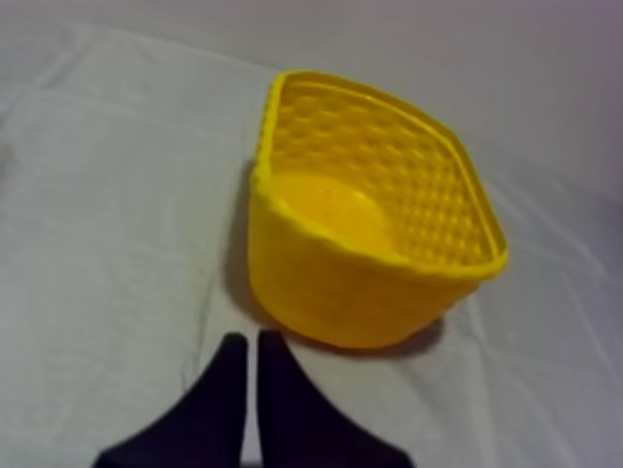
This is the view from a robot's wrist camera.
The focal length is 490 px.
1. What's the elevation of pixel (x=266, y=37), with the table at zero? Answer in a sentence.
It's 3.7 cm up.
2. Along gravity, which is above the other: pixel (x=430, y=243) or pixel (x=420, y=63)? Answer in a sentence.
Pixel (x=420, y=63) is higher.
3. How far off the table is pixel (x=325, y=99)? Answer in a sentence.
It's 8.3 cm up.
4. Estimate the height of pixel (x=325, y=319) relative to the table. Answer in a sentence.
Its height is 3.2 cm.
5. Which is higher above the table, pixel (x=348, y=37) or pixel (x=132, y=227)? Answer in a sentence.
It's pixel (x=348, y=37).
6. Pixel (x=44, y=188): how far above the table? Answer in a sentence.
It's 0.0 cm up.
